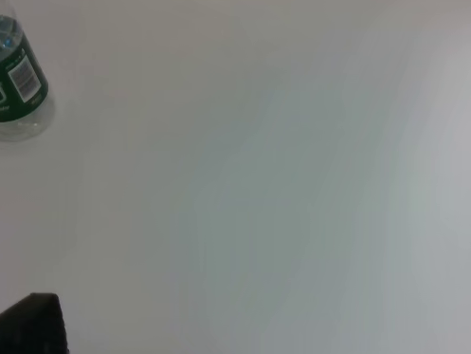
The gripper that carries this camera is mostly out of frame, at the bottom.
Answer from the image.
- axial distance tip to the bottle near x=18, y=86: 29.2cm
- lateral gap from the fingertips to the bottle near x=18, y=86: Left 18.7cm
